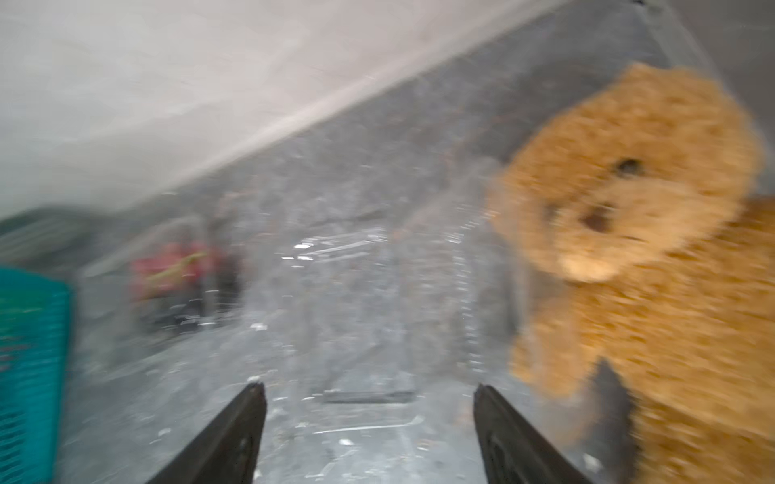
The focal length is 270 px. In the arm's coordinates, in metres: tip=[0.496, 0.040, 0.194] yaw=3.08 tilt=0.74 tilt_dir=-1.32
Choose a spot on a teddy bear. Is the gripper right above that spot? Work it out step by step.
Teddy bear: at (628, 210)
Going straight down, the gripper lands at: (424, 343)
Offset right in the image ≈ 0.124 m
Offset up in the image ≈ 0.080 m
Image right, in the arm's axes = (cos(yaw), sin(yaw)) = (cos(3.08), sin(3.08)) = (-0.998, 0.062)
Image up, in the arm's axes = (-sin(yaw), cos(yaw)) = (-0.062, -0.998)
Move = offset right × image right + offset up × image up = 0.124 × (-0.998, 0.062) + 0.080 × (-0.062, -0.998) = (-0.129, -0.072) m
Target = tip + move = (0.496, 0.040) + (-0.129, -0.072) = (0.367, -0.032) m
Length of the move = √((-0.129)² + (-0.072)²) = 0.148 m
Lined up (within 0.02 m)? 0.148 ≥ 0.02, so no
